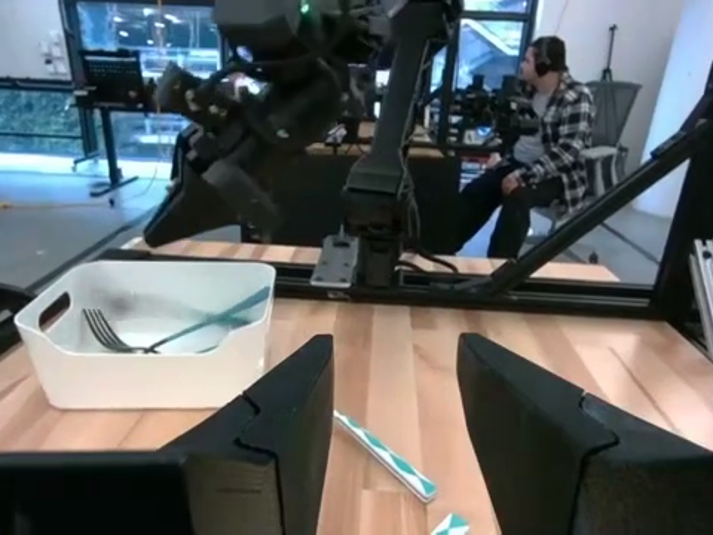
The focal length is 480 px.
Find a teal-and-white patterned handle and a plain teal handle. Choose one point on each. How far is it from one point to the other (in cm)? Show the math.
Teal-and-white patterned handle: pixel (395, 462), depth: about 34.6 cm
Plain teal handle: pixel (226, 317), depth: about 48.8 cm
Difference across the image: about 18.3 cm
Depth difference = 48.8 - 34.6 = 14.2 cm
Distance = sqrt(difference across the image^2 + depth difference^2) = sqrt(18.3^2 + 14.2^2) = 23.2 cm
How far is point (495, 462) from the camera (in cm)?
8.5
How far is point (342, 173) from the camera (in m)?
1.780
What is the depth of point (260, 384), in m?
0.079
